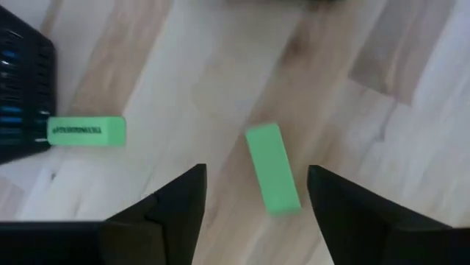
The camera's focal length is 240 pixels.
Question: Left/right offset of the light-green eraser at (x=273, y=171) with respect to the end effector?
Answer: 0.012 metres right

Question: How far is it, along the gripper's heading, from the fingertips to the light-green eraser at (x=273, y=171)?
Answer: ~0.030 metres

